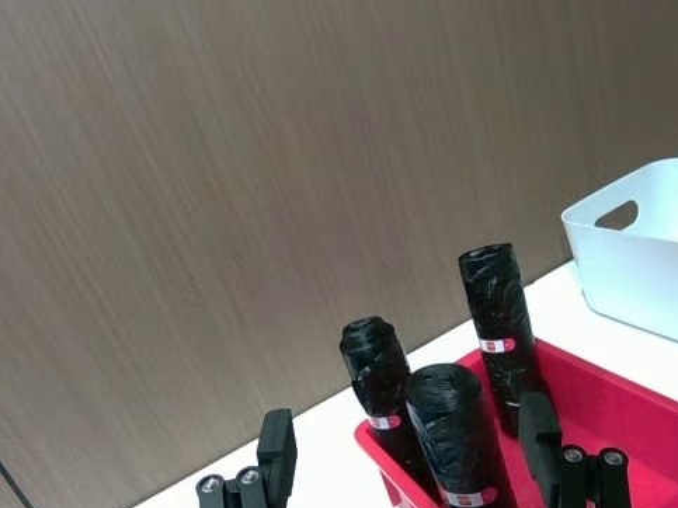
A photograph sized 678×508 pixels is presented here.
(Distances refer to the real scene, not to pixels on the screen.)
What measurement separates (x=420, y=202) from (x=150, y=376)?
0.329 meters

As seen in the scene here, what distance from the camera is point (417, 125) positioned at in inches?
23.38

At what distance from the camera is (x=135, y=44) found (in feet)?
1.576

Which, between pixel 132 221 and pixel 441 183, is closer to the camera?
pixel 132 221

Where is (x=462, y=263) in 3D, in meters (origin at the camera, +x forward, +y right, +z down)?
(0.440, 0.100, 0.007)

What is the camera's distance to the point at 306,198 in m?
0.565

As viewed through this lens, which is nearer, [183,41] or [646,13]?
[183,41]

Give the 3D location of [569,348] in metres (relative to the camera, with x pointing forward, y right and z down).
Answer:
(0.561, 0.240, 0.099)

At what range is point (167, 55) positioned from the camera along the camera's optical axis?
0.492 metres

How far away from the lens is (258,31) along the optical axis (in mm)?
514

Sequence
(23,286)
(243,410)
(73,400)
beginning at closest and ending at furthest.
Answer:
(23,286) → (73,400) → (243,410)

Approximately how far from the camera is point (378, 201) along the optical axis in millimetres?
596

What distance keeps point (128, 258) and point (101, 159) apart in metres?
0.091

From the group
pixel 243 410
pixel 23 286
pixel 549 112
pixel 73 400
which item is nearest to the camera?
pixel 23 286

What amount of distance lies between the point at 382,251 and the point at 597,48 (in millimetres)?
380

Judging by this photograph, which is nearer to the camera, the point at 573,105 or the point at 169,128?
the point at 169,128

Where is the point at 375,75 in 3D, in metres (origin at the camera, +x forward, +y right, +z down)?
(0.564, 0.038, -0.185)

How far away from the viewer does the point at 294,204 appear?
0.561 meters

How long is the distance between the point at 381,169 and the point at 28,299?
0.348 m

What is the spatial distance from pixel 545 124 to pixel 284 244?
0.354 meters

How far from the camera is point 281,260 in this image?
56.9cm

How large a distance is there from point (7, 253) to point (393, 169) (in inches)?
14.34

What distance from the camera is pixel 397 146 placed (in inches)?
23.25
